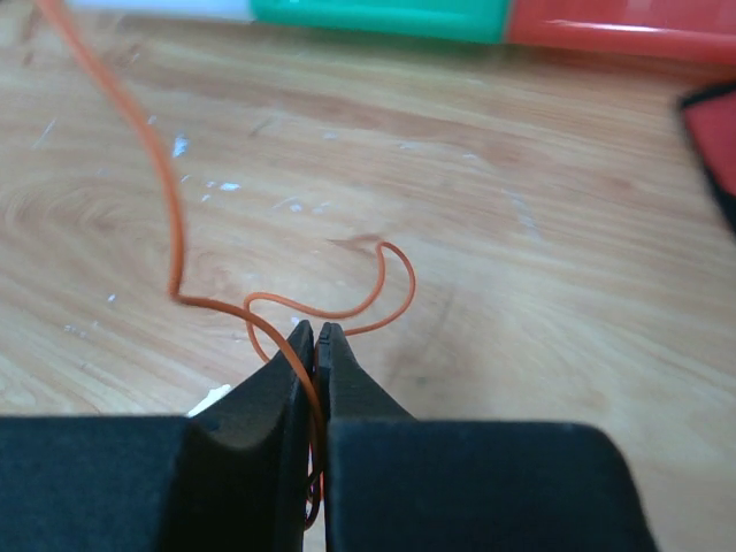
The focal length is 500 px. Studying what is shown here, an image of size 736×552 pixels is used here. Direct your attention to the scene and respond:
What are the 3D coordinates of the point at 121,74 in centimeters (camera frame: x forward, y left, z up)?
(28.2, 14.6, 12.0)

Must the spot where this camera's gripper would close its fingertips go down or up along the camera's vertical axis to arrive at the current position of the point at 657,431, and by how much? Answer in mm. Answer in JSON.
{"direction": "down", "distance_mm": 36}

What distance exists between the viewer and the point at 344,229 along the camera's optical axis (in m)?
0.223

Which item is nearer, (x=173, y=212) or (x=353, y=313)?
(x=353, y=313)

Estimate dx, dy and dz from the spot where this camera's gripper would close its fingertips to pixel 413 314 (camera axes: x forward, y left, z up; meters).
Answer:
(0.056, -0.033, 0.003)

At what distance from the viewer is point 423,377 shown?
0.196 m

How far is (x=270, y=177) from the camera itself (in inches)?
9.42

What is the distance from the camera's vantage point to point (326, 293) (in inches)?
8.45

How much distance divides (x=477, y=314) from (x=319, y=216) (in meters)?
0.083

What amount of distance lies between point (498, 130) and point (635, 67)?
66 mm

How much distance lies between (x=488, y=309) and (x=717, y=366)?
80 mm

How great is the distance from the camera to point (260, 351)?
21.0 cm

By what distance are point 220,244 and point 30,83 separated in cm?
18.7

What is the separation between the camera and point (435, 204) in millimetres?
220

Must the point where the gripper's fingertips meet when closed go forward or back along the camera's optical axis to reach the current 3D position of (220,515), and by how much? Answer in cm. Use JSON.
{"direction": "back", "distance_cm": 10.2}

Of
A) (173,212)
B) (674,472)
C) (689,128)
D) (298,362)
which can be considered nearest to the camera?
(298,362)

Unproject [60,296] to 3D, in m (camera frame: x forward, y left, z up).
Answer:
(0.238, 0.154, -0.010)

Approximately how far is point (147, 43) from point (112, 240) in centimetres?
12.9

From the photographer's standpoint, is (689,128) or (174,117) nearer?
(689,128)

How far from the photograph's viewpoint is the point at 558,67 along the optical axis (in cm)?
23.2

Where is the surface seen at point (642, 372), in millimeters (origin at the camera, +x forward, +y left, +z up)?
(184, -99, -35)

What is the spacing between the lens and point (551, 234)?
0.207 meters

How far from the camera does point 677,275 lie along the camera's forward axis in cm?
19.3

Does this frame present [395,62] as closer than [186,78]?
Yes

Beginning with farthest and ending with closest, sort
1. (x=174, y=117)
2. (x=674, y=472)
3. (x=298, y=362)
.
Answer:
(x=174, y=117) > (x=674, y=472) > (x=298, y=362)

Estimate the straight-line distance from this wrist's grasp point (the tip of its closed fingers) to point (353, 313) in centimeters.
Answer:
6.1

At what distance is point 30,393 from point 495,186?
0.234m
